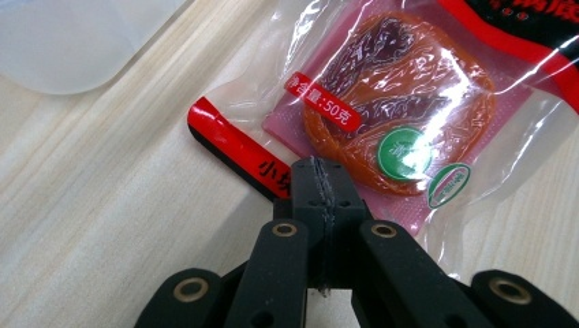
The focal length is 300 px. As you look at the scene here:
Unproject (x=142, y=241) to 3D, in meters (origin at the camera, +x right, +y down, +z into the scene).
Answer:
(-0.052, 0.027, 0.104)

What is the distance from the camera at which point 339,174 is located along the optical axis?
3.37 inches

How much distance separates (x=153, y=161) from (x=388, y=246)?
90 millimetres

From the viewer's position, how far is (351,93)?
0.296 feet

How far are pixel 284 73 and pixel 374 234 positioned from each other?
88 mm

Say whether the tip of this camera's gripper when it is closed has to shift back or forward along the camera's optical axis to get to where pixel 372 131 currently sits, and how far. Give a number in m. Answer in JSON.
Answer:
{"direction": "back", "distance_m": 0.026}

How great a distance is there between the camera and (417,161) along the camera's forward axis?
0.320 ft

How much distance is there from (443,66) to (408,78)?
0.019 metres

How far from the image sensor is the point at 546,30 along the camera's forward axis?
0.098 meters

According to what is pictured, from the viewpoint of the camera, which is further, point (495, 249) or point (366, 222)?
point (495, 249)

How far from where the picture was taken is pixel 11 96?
0.112 meters

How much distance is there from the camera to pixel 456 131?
8.5cm

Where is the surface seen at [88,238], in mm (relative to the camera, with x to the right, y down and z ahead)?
(-70, 26, 102)

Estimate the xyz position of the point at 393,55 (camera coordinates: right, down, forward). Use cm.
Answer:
(3.1, -3.3, 8.8)

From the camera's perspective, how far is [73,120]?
113 mm

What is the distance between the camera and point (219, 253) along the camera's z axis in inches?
4.19

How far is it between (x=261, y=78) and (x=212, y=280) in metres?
0.093

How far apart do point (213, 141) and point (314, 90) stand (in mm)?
45

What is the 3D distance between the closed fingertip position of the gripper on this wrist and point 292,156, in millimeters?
14

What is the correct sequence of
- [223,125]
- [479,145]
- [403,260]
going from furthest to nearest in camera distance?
[223,125], [479,145], [403,260]

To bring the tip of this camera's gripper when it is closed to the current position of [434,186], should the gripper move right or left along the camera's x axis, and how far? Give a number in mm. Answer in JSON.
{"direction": "right", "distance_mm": 35}

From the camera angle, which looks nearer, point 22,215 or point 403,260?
point 403,260

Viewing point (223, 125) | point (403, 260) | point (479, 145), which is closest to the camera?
point (403, 260)

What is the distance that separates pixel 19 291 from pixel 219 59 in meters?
0.109

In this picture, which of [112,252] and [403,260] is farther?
[112,252]

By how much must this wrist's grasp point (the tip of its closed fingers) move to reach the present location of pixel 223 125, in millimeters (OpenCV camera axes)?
(-35, -23, 2)

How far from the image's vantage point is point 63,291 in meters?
0.097
